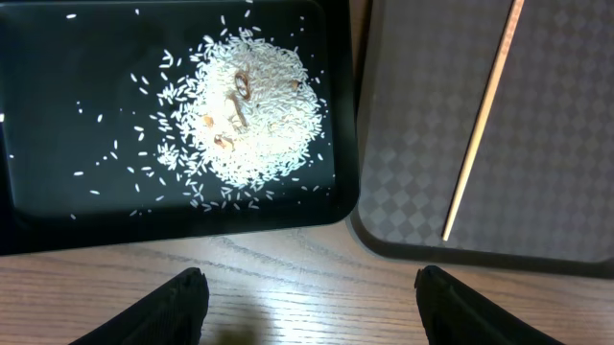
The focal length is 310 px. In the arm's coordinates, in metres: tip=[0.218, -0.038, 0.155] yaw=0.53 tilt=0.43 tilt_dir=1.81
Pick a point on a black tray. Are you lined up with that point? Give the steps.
Black tray: at (69, 57)
Where the gripper would land: (281, 205)
Error right in the picture ≈ -0.163 m
Error up in the picture ≈ 0.113 m
Picture right, in the arm's axes = (cos(yaw), sin(yaw)) = (cos(0.53), sin(0.53)) = (0.863, 0.506)
Picture up, in the arm's axes = (-sin(yaw), cos(yaw)) = (-0.506, 0.863)
Move = error right × picture right + error up × picture up = -0.163 × (0.863, 0.506) + 0.113 × (-0.506, 0.863) = (-0.198, 0.015) m
New position = tip + move = (0.218, -0.038) + (-0.198, 0.015) = (0.020, -0.023) m
Distance to move = √((-0.198)² + 0.015²) = 0.199 m
Lined up (within 0.02 m)? 0.199 ≥ 0.02, so no
